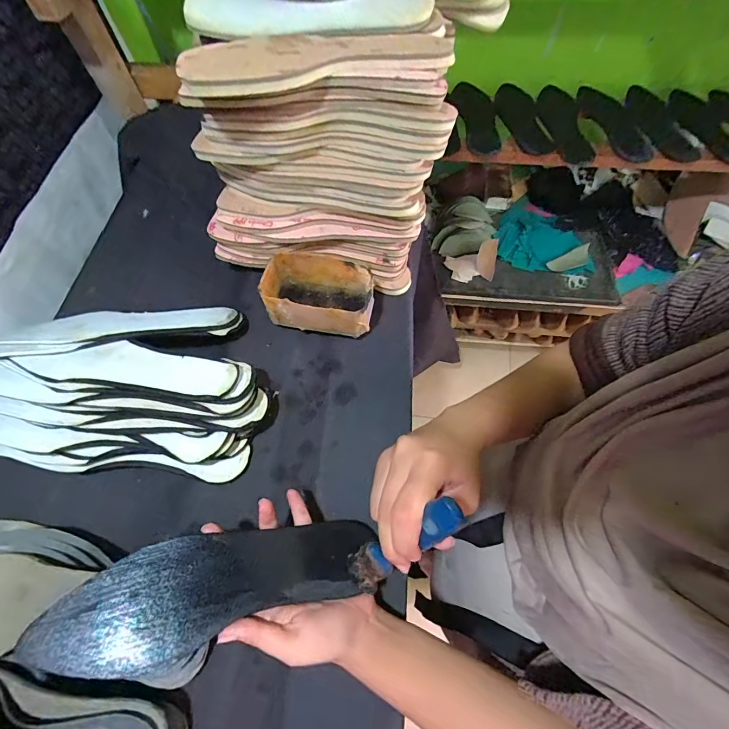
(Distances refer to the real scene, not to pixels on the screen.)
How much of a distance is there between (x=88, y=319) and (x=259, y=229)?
0.23 m

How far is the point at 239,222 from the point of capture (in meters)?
0.45

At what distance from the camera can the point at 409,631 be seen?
0.32m

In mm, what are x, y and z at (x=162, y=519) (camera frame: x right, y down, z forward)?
(-206, 158, 385)

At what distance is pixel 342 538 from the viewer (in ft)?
1.10

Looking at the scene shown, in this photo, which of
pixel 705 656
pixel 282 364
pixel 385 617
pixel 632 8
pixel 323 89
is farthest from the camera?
pixel 632 8

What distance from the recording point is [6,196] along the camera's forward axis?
1.985ft

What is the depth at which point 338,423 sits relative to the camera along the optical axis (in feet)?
1.39

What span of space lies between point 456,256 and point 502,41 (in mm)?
494

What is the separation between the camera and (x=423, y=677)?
0.945 ft

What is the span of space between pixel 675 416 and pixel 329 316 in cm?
31.5

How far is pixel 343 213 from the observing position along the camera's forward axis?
43.6cm

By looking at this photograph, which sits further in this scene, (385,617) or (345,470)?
(345,470)

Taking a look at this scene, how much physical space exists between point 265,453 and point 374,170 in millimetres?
320

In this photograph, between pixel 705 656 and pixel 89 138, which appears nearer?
pixel 705 656

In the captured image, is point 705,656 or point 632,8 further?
point 632,8

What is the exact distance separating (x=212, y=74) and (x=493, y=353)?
51.49 inches

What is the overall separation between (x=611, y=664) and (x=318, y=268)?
42.6 centimetres

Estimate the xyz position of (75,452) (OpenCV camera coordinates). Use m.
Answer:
(-0.294, 0.089, 0.386)

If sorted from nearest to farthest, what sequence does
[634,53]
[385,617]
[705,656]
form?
[705,656], [385,617], [634,53]

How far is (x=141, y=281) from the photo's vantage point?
62.7 centimetres

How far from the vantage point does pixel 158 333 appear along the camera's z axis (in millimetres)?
434

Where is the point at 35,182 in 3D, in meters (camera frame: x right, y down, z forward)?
(-0.568, -0.315, 0.653)
